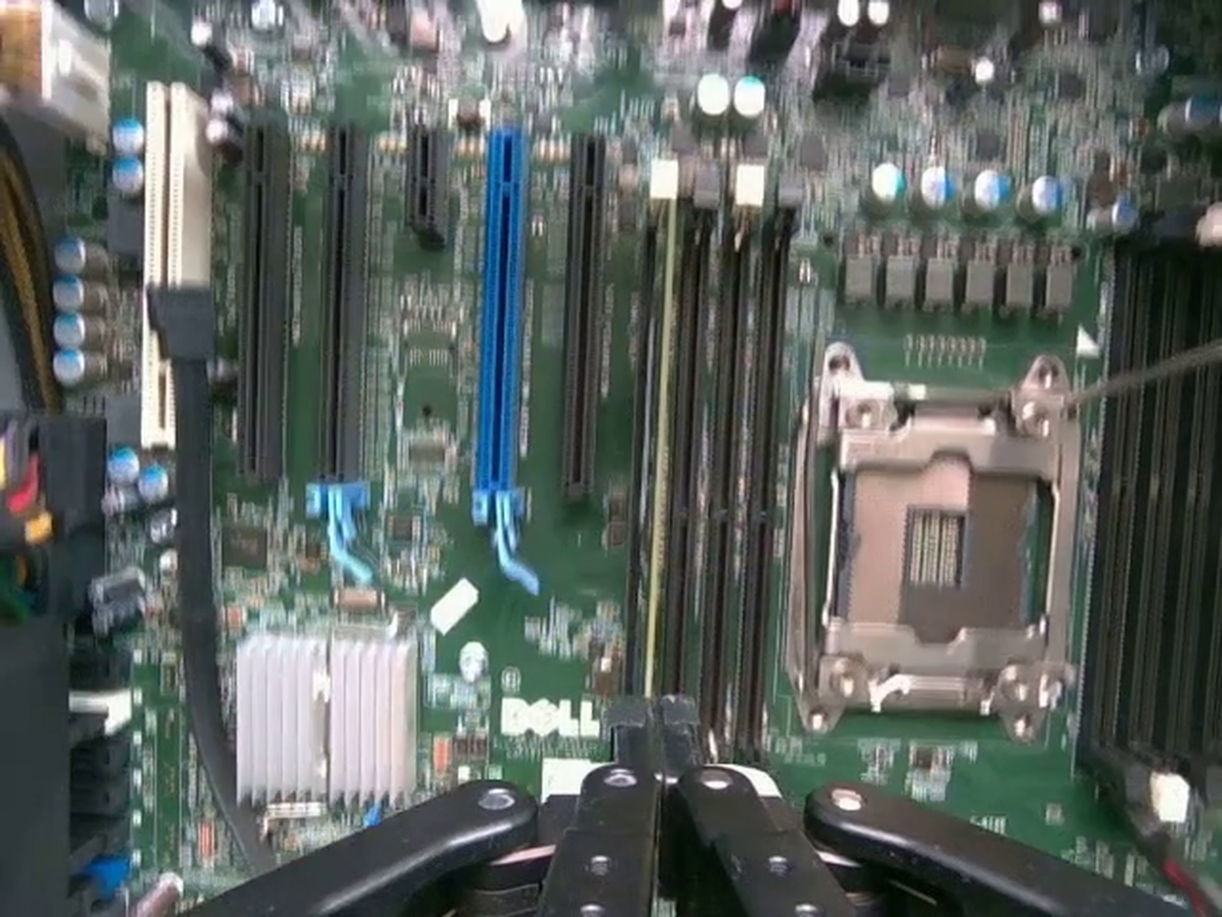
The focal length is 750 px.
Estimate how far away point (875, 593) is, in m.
0.20
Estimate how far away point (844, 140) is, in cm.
19.5
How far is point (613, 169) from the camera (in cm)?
19.5
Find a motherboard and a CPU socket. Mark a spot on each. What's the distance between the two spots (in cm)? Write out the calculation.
Motherboard: at (659, 329), depth ≈ 19.5 cm
CPU socket: at (936, 491), depth ≈ 19.7 cm
Gap across the image ≈ 8.4 cm
Depth gap = 19.7 − 19.5 = 0.2 cm
Distance = √(gap across the image² + depth gap²) = √(8.4² + 0.2²) = 8.4 cm
